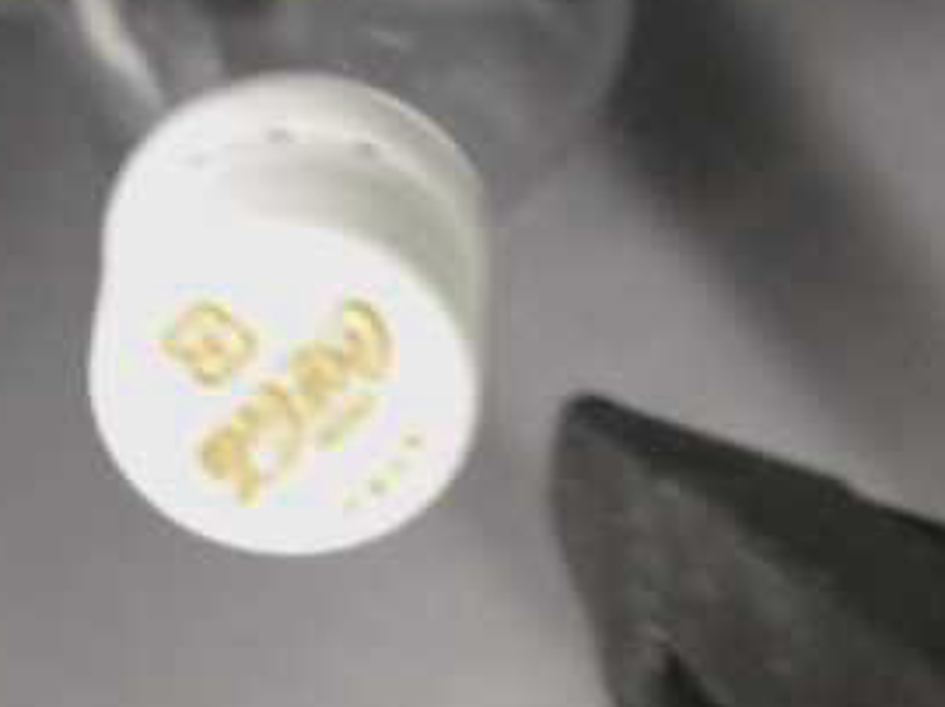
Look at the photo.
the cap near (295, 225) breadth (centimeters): 3.0
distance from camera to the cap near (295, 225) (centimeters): 17.3
